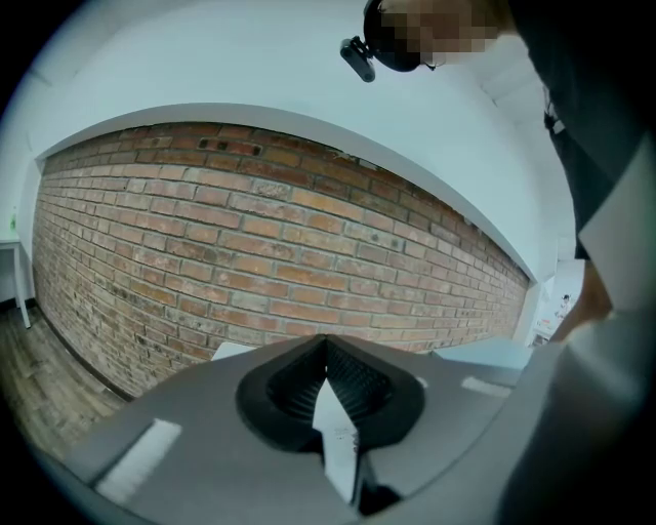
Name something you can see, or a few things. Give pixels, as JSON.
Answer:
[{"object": "thin white packet", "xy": [335, 436]}]

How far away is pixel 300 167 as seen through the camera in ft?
1.378

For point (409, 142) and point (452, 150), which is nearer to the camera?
point (409, 142)

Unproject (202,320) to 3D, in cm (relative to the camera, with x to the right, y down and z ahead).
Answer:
(-39.5, 18.4, 39.1)

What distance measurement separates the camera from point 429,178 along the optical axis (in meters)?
0.401

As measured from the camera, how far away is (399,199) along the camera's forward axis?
19.87 inches

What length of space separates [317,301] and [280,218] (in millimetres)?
272

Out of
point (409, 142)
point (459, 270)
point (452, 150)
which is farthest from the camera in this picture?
point (459, 270)

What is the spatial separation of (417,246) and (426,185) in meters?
0.226

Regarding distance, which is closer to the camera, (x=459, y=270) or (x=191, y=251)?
(x=191, y=251)

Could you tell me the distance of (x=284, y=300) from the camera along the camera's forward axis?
447 millimetres

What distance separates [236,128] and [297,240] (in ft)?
1.389

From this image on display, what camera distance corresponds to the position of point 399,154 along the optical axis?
0.343m

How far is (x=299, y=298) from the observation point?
18.00 inches

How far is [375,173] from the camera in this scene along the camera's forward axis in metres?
0.474

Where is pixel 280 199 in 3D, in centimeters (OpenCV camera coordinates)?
(-13.8, -18.1, 41.8)

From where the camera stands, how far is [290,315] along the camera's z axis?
45.5 centimetres

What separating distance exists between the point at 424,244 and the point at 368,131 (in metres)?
0.449
